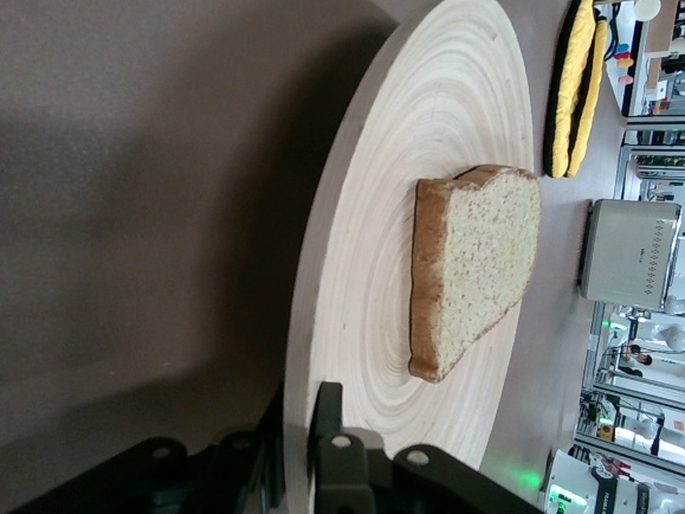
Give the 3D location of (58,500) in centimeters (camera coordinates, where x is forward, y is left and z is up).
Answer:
(9.3, 5.9, -5.0)

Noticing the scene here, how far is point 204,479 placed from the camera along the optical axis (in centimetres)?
9.6

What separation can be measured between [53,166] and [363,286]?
133 millimetres

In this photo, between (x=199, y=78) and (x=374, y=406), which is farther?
(x=374, y=406)

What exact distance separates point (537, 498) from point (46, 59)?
50.06 inches

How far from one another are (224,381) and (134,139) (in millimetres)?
90

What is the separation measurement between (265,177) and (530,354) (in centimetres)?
63.9

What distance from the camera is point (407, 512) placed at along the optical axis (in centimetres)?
10.8

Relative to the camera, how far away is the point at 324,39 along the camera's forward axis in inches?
7.33

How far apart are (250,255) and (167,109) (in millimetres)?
59

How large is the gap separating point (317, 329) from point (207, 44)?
0.093 m

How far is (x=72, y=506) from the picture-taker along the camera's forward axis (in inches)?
3.60

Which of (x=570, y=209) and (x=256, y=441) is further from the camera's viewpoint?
(x=570, y=209)

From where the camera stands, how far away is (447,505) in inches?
3.84

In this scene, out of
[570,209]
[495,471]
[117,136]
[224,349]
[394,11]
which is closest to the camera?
[117,136]

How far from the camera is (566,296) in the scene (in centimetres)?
95.9

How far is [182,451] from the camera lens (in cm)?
11.2

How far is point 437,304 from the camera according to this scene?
0.835ft

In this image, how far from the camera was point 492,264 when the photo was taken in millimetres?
298

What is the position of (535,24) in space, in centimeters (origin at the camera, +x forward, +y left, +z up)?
(45.8, -19.4, 23.4)

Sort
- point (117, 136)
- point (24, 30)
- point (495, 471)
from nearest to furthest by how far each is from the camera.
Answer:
point (24, 30) < point (117, 136) < point (495, 471)

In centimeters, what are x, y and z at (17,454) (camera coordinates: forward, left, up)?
(11.1, 8.0, -4.8)

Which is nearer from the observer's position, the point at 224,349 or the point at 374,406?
the point at 224,349
